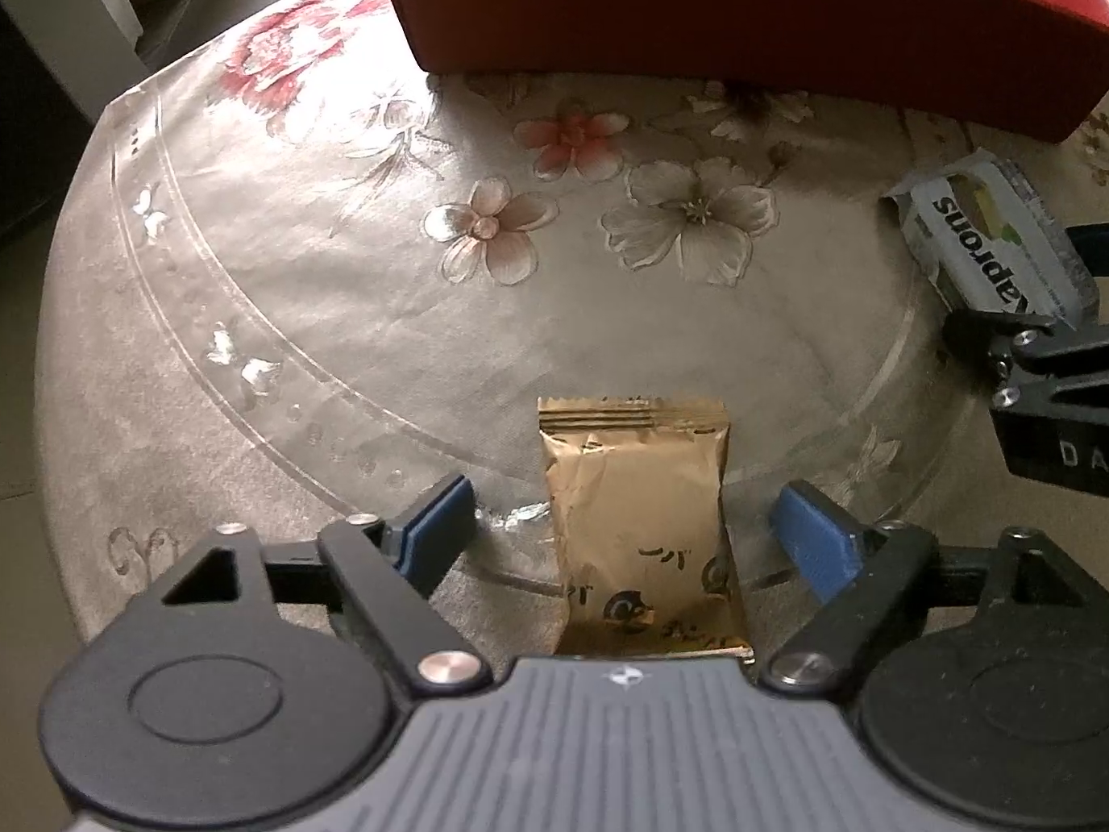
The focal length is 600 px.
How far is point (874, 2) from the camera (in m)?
0.16
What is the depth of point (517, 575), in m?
0.15
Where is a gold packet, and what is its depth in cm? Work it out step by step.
Pixel: (643, 531)
Endpoints: (553, 533), (725, 521)
Apparent size = √((725 - 553)² + (533 - 521)²) = 172 px
Physical size ≈ 4.2 cm
Distance from the camera = focal length × physical size / apparent size = 600 × 4.2 / 172 = 14.7 cm
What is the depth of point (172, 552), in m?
0.15
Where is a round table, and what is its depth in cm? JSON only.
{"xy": [242, 241], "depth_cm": 18.7}
